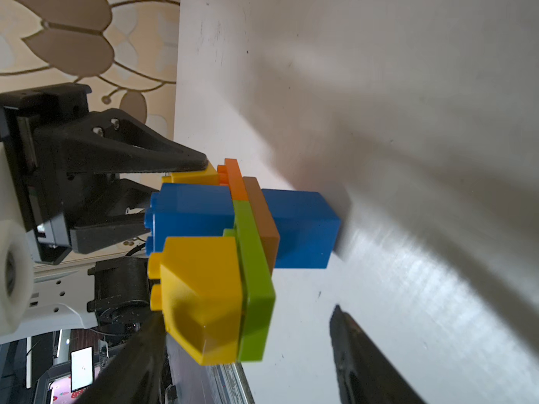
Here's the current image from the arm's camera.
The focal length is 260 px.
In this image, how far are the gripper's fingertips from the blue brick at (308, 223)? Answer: The Euclidean distance from the gripper fingertips to the blue brick at (308, 223) is 6.1 cm.
